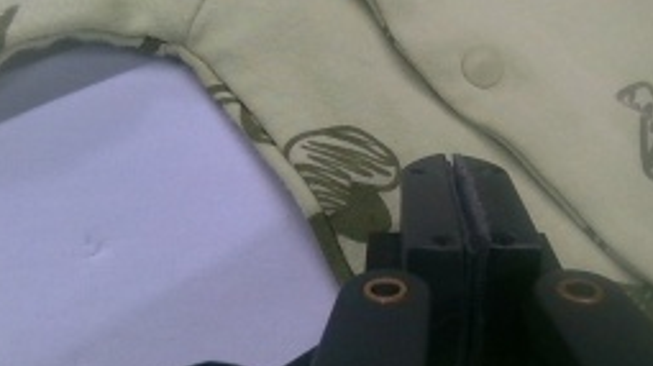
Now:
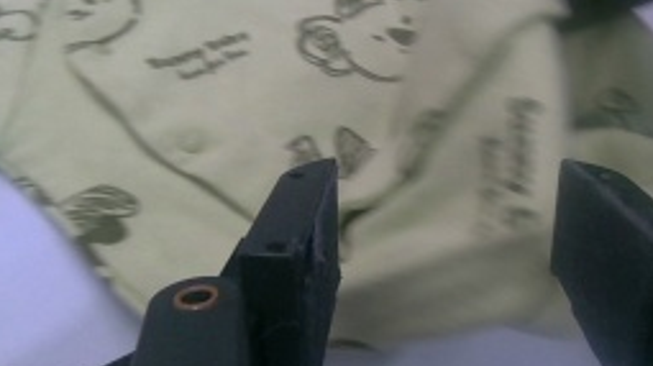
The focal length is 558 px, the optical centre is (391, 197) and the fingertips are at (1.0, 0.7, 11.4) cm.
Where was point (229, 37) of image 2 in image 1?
out of view
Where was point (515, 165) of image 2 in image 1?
out of view
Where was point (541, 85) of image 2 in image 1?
out of view
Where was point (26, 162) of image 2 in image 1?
[229, 61]
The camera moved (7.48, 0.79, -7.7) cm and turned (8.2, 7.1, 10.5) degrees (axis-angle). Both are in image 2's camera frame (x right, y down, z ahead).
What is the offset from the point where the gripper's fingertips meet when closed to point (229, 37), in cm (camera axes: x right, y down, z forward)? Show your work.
Match in image 1: out of view, so can't triangulate
Estimated depth ≈ 25.2 cm
Right of the camera = (x - centre x) × depth / focal length = (229 - 391) × 25.2 / 558 = -7.3 cm
Down from the camera = (y - centre y) × depth / focal length = (37 - 197) × 25.2 / 558 = -7.2 cm
Offset = (right, down, depth) - fingertips = (-7.3, -7.2, 25.2) - (1.0, 0.7, 11.4) = (-8.3, -7.9, 13.8) cm
Would the fingertips close on that exact spot? no
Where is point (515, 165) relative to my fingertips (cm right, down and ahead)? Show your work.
Match in image 1: out of view, so can't triangulate
Estimated depth ≈ 12.0 cm
Right of the camera = (x - centre x) × depth / focal length = (515 - 391) × 12.0 / 558 = 2.7 cm
Down from the camera = (y - centre y) × depth / focal length = (165 - 197) × 12.0 / 558 = -0.7 cm
Offset = (right, down, depth) - fingertips = (2.7, -0.7, 12.0) - (1.0, 0.7, 11.4) = (1.7, -1.4, 0.6) cm
Would the fingertips close on that exact spot? maybe
